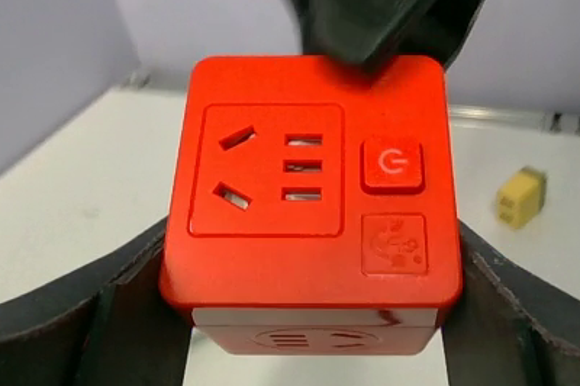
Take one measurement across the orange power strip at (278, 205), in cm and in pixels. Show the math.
Real size ≈ 5.8 cm
Edges: (171, 205), (454, 205)
Size in the image = 454 − 171 = 283 px
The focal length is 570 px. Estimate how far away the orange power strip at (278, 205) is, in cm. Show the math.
Distance from the camera = focal length × real size ÷ size in the image = 570 × 5.8 ÷ 283 = 11.7 cm
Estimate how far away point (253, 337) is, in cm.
13.0
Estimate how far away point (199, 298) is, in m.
0.108
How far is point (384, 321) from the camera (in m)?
0.116
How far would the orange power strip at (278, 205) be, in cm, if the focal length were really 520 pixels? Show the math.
Distance from the camera = focal length × real size ÷ size in the image = 520 × 5.8 ÷ 283 = 10.7 cm
